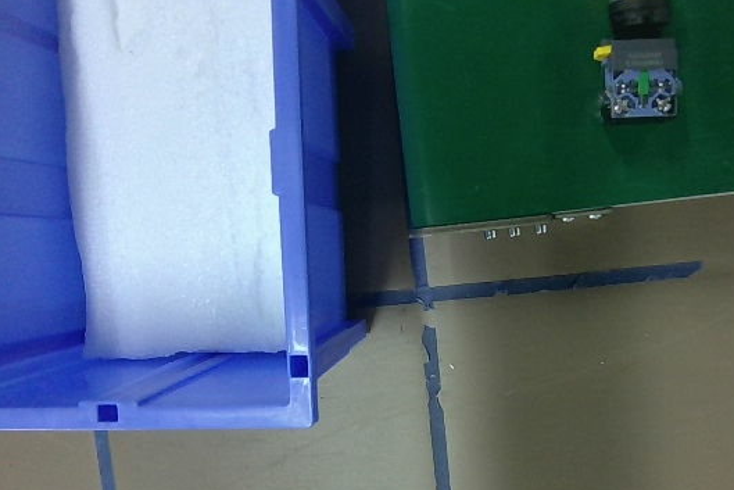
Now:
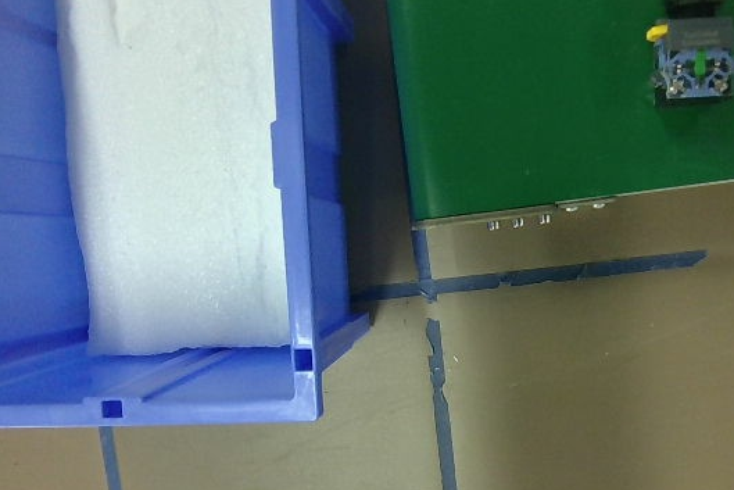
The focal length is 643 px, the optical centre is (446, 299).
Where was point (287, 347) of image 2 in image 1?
[284, 353]
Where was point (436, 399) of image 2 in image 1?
[431, 406]
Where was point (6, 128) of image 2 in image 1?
[6, 131]
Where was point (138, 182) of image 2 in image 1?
[137, 186]
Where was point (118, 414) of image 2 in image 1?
[113, 418]
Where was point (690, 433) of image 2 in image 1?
[684, 443]
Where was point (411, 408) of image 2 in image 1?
[406, 415]
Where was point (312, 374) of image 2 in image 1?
[308, 380]
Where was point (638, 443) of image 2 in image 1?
[632, 452]
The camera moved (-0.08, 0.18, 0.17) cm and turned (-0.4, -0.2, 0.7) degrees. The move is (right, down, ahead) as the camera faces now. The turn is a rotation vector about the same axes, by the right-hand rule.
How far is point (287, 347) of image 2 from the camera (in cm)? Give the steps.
Same point in image 1: (284, 353)
Lens distortion: small
Without the rotation = (284, 353) rotated by (0.4, 0.2, -0.7) degrees = (287, 350)
Parallax in y = 350 − 347 = 3 px, too small to triangulate
Depth ≈ 40.8 cm
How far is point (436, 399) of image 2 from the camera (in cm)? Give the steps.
Same point in image 1: (431, 406)
Lens distortion: small
Without the rotation = (431, 406) rotated by (0.4, 0.2, -0.7) degrees = (435, 402)
Parallax in y = 402 − 399 = 3 px, too small to triangulate
Depth ≈ 44.2 cm
